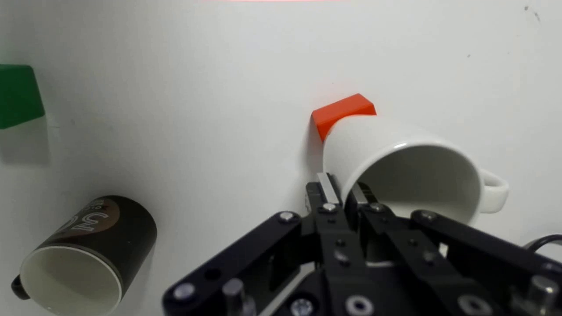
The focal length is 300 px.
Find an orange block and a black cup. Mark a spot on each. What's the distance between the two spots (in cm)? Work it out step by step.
Orange block: pixel (354, 105), depth ≈ 25.3 cm
Black cup: pixel (79, 270), depth ≈ 32.3 cm
Offset in the image plane ≈ 32.3 cm
Depth offset = 32.3 - 25.3 = 7.0 cm
Total distance = √(offset in the image plane² + depth offset²) = √(32.3² + 7.0²) = 33.0 cm
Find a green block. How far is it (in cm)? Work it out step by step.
Position in the image: (22, 109)
Opposite edges: (22, 65), (22, 122)
Apparent size = 122 - 65 = 57 px
Real size ≈ 5.3 cm
Distance from the camera = focal length × real size / apparent size = 300 × 5.3 / 57 = 27.9 cm
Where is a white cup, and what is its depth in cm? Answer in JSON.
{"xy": [420, 174], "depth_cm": 20.3}
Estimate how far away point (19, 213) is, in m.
0.351
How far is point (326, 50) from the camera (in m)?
0.278
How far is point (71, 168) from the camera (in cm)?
32.7
